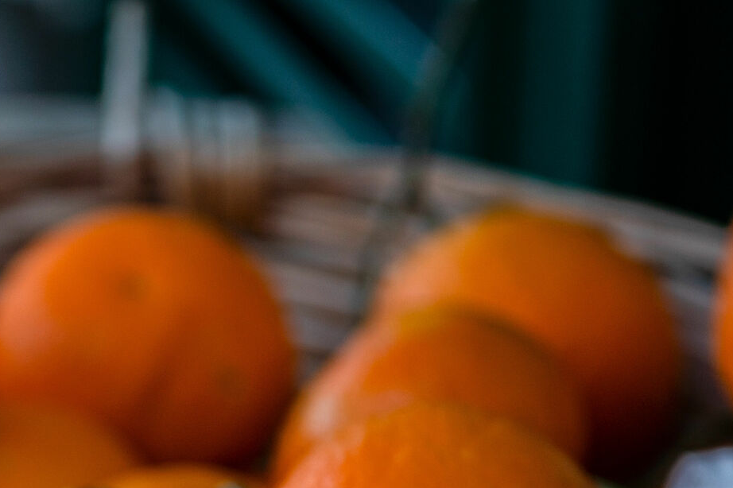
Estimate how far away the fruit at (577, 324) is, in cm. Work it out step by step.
Endpoints: (404, 253), (666, 428)
Real size ≈ 7.5 cm
Apparent size = √((666 - 404)² + (428 - 253)²) = 315 px
Focal length ≈ 4760 px
Depth = focal length × real size / apparent size = 4760 × 7.5 / 315 = 113.3 cm
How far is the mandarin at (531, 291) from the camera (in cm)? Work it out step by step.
Endpoints: (405, 252), (668, 428)
Real size ≈ 7.5 cm
Apparent size = √((668 - 405)² + (428 - 252)²) = 316 px
Depth = focal length × real size / apparent size = 4760 × 7.5 / 316 = 113.0 cm
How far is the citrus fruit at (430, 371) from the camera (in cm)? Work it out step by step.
Endpoints: (277, 442), (588, 420)
Real size ≈ 6.8 cm
Apparent size = √((588 - 277)² + (442 - 420)²) = 312 px
Depth = focal length × real size / apparent size = 4760 × 6.8 / 312 = 103.7 cm
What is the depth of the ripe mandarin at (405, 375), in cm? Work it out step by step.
Endpoints: (278, 436), (587, 416)
Real size ≈ 6.8 cm
Apparent size = √((587 - 278)² + (436 - 416)²) = 310 px
Depth = focal length × real size / apparent size = 4760 × 6.8 / 310 = 104.4 cm
